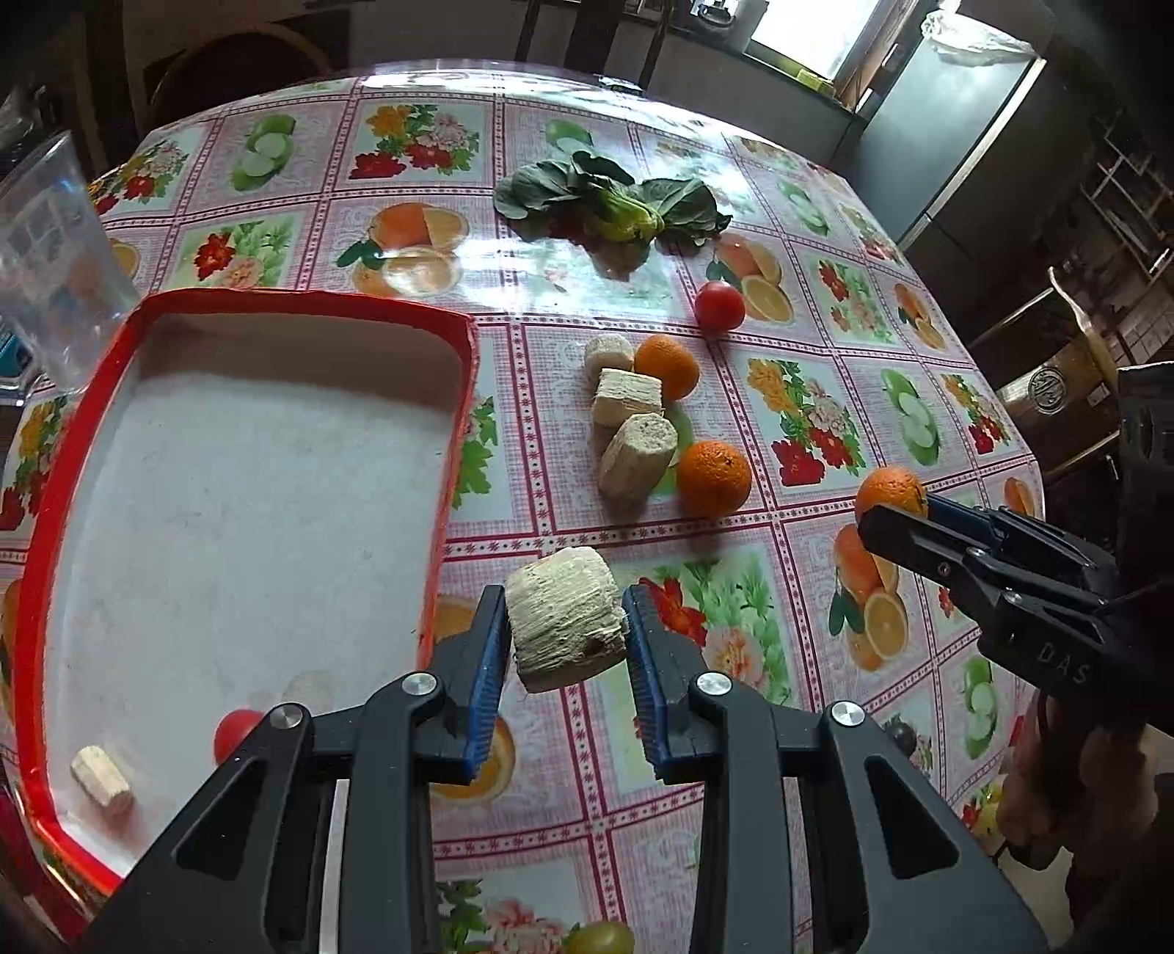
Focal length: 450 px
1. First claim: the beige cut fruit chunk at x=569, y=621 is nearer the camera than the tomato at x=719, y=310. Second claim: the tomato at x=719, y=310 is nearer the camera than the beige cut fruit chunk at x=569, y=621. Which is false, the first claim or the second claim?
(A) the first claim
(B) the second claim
B
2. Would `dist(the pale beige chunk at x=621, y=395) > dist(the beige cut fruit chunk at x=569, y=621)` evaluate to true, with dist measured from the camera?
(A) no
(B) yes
B
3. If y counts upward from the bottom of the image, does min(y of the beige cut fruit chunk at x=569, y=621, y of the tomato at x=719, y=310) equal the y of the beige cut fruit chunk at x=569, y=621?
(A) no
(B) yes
B
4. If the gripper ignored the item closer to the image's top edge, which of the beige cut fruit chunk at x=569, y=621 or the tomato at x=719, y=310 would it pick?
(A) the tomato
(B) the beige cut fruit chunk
B
